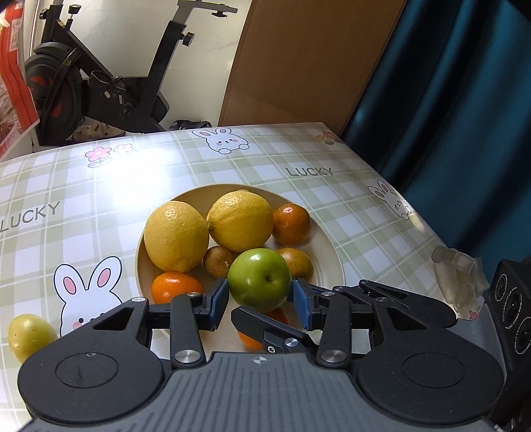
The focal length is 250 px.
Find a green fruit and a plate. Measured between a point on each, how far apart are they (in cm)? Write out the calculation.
Green fruit: at (259, 276), depth: about 14.2 cm
Plate: at (329, 275), depth: about 23.6 cm
Offset across the image: about 7.2 cm
Depth offset = 23.6 - 14.2 = 9.4 cm
Total distance = sqrt(offset across the image^2 + depth offset^2) = sqrt(7.2^2 + 9.4^2) = 11.8 cm
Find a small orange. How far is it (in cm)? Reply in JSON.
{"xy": [170, 284], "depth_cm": 16.9}
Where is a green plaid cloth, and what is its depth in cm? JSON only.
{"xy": [80, 215], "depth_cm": 21.5}
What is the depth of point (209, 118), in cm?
113.9
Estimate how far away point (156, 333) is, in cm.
17.1
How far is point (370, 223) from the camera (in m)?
0.34
